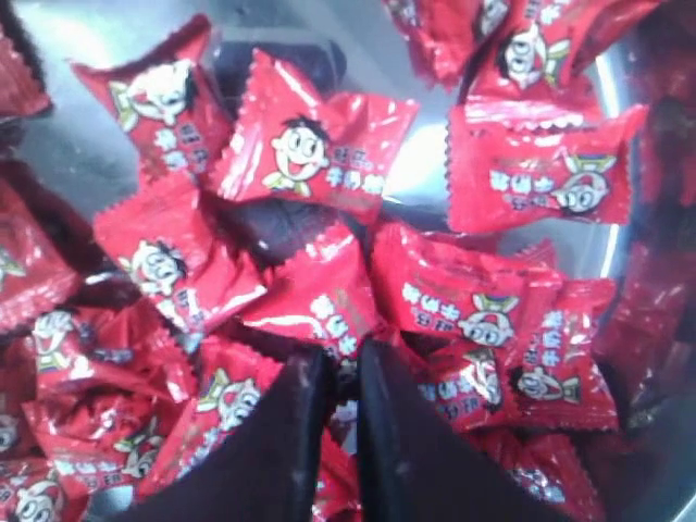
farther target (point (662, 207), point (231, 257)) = point (662, 207)
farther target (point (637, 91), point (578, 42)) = point (637, 91)
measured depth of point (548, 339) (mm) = 128
